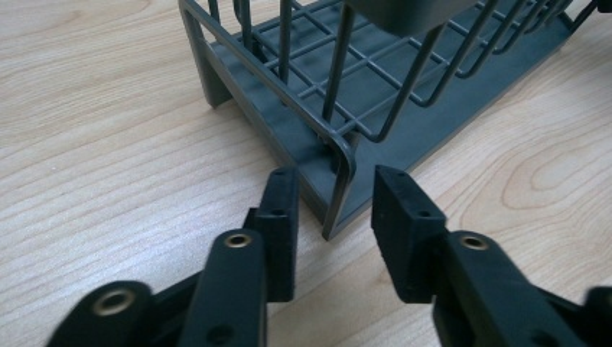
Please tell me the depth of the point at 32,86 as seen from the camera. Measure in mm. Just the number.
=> 162
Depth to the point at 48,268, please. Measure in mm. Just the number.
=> 119
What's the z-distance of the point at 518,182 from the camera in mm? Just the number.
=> 159
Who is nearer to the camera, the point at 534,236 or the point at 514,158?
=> point at 534,236
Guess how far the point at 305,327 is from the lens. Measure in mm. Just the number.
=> 117
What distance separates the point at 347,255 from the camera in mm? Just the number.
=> 132
